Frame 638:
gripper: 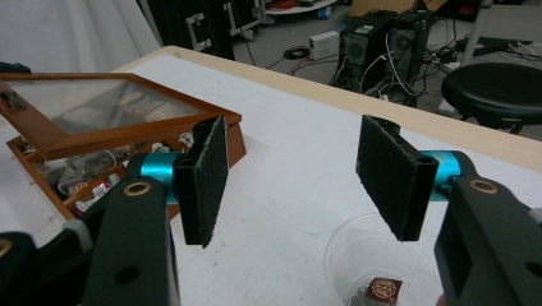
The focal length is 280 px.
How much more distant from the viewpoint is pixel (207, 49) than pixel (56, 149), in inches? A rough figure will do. 67
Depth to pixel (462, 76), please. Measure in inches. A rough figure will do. 34
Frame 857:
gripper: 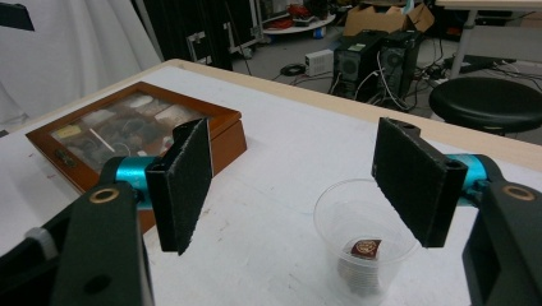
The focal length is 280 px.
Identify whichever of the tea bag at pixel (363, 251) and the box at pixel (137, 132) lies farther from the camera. box
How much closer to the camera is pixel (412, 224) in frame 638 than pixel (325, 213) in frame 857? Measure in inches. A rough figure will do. 5
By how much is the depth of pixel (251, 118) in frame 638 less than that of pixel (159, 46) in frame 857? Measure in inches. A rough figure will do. 62
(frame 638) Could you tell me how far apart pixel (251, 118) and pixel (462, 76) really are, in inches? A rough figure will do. 31
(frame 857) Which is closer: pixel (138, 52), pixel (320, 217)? pixel (320, 217)
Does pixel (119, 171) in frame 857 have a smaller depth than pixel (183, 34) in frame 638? Yep
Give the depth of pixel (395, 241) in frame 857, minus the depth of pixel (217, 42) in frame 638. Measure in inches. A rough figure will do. -51
